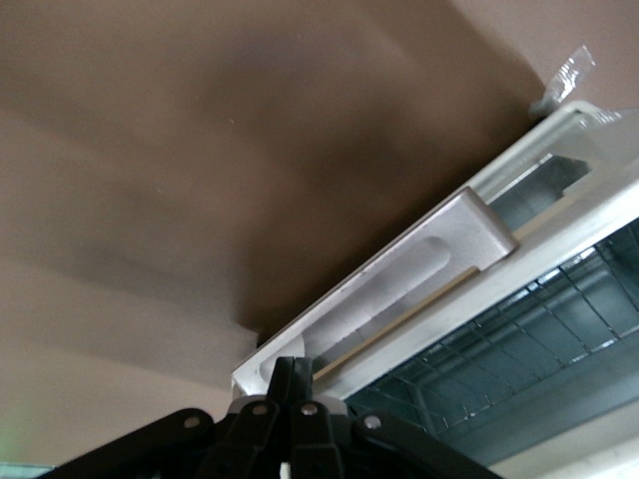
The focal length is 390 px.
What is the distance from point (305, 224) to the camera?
31.0cm

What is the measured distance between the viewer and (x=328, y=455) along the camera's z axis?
0.264ft

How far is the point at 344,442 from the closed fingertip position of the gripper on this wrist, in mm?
56

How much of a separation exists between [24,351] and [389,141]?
1.197 ft

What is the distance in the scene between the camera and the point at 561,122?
25.1 cm

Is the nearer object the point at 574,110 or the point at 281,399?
the point at 281,399

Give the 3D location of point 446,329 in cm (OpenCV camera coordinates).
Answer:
(5.8, 4.3, 18.2)

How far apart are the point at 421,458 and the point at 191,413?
6.2 cm

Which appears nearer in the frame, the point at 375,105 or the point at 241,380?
the point at 375,105

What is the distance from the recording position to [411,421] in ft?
1.01

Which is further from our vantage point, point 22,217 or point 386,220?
point 386,220

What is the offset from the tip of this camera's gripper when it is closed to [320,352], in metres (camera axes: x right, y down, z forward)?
(0.008, 0.016, 0.082)

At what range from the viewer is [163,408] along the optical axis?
457 mm

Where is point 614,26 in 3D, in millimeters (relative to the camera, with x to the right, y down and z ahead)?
(192, -141, 253)

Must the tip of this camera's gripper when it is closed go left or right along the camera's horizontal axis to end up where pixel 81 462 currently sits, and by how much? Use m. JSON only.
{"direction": "left", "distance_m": 0.045}

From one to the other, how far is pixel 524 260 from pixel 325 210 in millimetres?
166

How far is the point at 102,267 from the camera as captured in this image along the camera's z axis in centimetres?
29.7

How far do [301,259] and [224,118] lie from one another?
0.14m

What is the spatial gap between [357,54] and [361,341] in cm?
16.8

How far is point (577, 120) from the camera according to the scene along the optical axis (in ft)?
0.80

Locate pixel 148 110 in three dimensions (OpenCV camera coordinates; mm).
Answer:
(-104, -77, 226)

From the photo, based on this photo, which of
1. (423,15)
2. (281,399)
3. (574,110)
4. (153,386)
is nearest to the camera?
(281,399)

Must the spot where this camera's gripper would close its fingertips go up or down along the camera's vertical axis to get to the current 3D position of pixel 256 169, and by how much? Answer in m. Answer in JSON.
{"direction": "up", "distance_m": 0.103}

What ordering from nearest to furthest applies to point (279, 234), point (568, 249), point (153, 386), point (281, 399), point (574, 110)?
point (281, 399) → point (568, 249) → point (574, 110) → point (279, 234) → point (153, 386)

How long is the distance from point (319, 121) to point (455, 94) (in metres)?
0.10

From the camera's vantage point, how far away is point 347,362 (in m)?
0.20

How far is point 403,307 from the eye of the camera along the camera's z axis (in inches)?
7.94
